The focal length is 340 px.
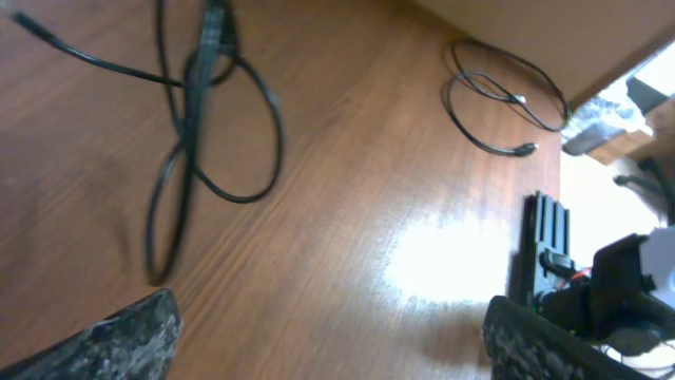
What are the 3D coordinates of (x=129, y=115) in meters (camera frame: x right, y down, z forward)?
(-0.242, -0.087, 0.393)

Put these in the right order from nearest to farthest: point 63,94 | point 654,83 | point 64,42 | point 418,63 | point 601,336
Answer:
point 601,336 < point 63,94 < point 64,42 < point 418,63 < point 654,83

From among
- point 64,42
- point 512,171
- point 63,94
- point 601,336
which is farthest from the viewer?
point 512,171

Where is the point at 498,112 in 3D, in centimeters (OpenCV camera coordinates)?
(29.5, -14.4, 62.8)

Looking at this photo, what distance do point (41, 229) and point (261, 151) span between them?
22.6cm

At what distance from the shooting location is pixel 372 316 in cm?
36.8

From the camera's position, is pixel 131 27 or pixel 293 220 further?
pixel 131 27

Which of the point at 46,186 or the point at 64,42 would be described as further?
the point at 64,42

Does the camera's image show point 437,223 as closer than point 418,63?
Yes

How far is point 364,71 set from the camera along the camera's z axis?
22.19 inches

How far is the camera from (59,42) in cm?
40.4

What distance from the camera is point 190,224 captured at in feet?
1.16

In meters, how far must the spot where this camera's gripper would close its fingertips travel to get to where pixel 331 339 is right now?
0.27

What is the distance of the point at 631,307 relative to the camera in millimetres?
285

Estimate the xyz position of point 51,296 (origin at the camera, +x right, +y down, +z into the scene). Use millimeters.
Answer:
(-244, 90, 288)

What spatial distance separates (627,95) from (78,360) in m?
2.75

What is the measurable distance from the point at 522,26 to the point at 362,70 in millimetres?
383

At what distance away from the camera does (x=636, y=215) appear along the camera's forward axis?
202.4 centimetres

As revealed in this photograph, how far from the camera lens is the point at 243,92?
0.46m

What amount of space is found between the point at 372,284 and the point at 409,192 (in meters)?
0.14

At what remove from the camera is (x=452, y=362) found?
37.1 cm

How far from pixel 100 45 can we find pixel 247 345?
406 mm

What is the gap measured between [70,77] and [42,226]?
18.7cm

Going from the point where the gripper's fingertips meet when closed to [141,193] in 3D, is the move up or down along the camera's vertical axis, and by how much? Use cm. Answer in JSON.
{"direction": "up", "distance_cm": 3.0}

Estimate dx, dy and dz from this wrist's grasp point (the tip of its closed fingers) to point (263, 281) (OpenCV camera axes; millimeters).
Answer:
(-76, 59, 254)

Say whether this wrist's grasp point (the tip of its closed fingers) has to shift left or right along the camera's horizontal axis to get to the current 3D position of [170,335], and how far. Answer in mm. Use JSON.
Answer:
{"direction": "left", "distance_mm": 43}

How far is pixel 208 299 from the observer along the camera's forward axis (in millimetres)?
325
